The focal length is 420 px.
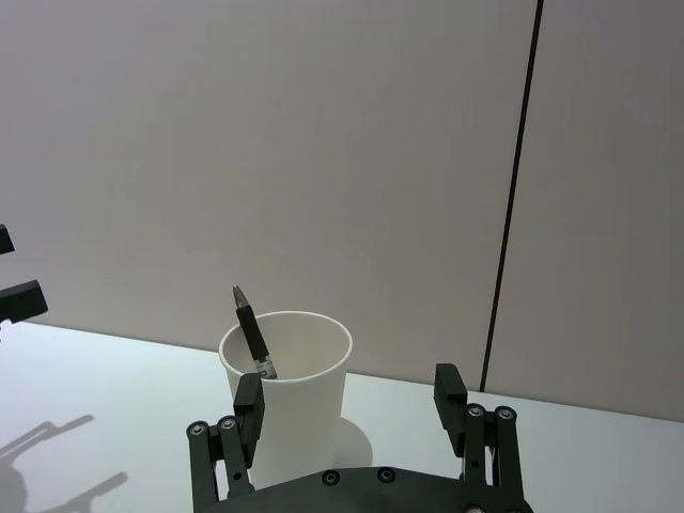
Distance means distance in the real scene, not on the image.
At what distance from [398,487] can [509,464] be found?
40 mm

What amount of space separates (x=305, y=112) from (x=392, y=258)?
150 millimetres

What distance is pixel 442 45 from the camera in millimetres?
317

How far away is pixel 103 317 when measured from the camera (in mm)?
500

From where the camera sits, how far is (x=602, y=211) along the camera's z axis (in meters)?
0.330

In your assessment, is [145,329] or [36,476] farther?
[145,329]

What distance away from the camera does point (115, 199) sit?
0.437m

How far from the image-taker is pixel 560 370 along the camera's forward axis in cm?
38.6

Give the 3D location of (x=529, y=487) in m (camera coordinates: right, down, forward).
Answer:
(0.138, 0.167, 0.301)

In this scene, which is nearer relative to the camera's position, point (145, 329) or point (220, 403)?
point (220, 403)

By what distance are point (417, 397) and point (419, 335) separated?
5.8 centimetres

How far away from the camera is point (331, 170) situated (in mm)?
372

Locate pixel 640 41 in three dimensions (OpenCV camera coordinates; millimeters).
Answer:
(207, -148, 286)

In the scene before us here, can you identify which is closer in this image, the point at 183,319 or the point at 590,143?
the point at 590,143

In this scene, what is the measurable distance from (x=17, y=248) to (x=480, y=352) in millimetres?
532

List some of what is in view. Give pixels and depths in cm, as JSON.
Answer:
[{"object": "cup", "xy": [286, 401], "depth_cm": 24.8}]

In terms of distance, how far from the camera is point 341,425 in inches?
14.61

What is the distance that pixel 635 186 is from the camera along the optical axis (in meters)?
0.318
